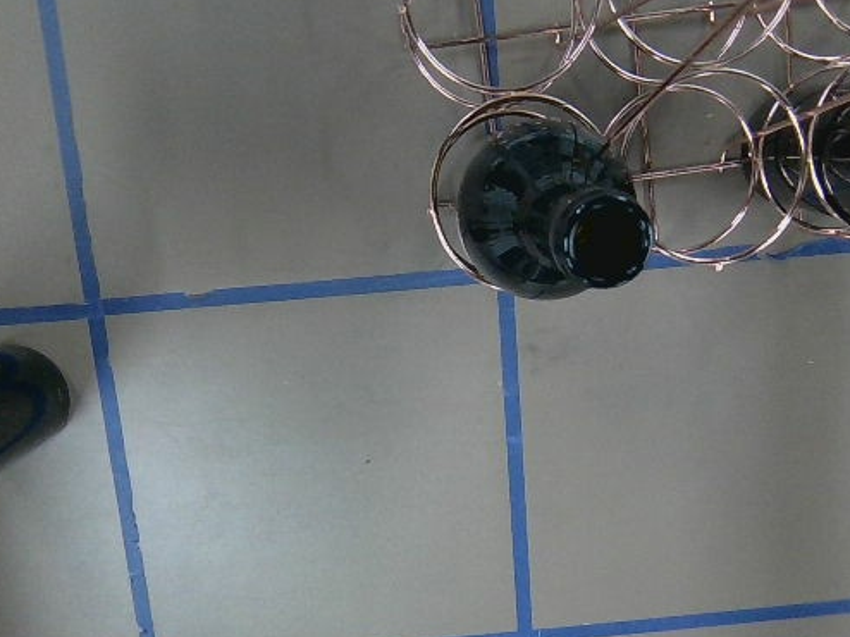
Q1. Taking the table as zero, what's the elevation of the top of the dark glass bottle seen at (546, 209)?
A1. 255 mm

